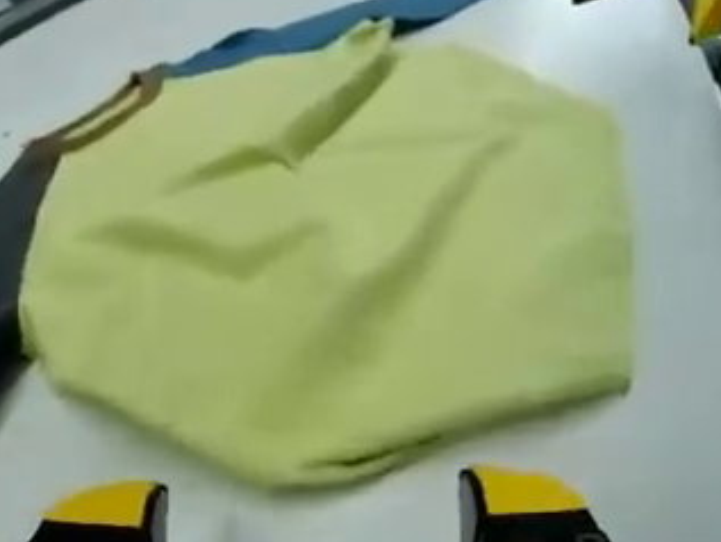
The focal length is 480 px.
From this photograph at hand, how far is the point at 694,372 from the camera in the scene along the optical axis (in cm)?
15.7

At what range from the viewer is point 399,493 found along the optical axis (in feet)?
0.47

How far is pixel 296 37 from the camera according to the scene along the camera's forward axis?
41.1 cm

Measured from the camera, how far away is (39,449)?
15.3 cm

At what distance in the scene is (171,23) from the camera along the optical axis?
537 millimetres

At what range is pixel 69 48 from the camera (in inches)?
21.68

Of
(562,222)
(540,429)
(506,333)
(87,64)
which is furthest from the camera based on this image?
(87,64)

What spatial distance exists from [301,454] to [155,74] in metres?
0.37

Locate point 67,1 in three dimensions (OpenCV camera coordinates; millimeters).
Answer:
(-1508, -1415, 1896)

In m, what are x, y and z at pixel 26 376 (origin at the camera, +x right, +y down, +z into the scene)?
(-0.150, 0.050, 0.178)

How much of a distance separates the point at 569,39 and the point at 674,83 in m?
0.11

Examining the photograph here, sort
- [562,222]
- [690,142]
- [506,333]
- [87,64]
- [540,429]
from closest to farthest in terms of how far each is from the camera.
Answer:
1. [540,429]
2. [506,333]
3. [562,222]
4. [690,142]
5. [87,64]

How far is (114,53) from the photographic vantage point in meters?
0.48

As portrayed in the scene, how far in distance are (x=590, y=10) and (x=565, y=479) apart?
522mm

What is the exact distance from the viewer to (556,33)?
1.310 ft

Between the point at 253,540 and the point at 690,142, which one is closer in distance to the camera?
the point at 253,540

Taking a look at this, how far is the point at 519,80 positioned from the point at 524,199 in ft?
0.46

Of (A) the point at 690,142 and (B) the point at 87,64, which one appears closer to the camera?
(A) the point at 690,142

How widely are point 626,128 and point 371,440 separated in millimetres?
260

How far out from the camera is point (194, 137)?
0.29 meters

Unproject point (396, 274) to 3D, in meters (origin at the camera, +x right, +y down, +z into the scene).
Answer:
(0.015, 0.001, 0.195)

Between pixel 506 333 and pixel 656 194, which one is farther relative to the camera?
pixel 656 194

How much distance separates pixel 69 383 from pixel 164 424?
53 mm
